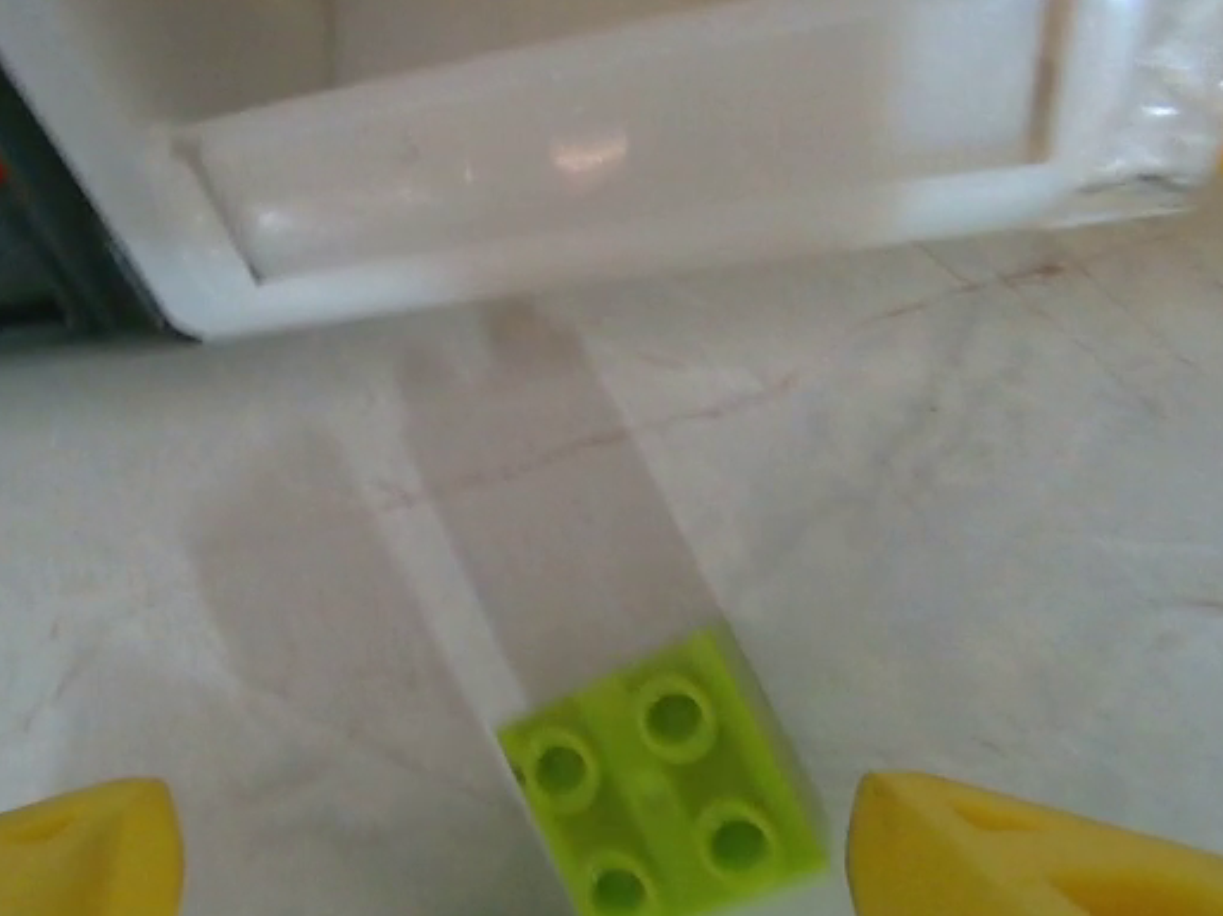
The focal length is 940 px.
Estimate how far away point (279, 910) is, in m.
0.154
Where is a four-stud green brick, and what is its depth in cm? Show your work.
Location: (662, 812)
Opposite edges: (612, 674), (721, 909)
Size in pixels = √((721 - 612)² + (909 - 674)²) = 259 px
True size ≈ 3.0 cm
Distance = focal length · true size / size in pixels = 940 · 3.0 / 259 = 10.9 cm
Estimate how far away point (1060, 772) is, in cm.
11.8
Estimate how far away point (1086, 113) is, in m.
0.087
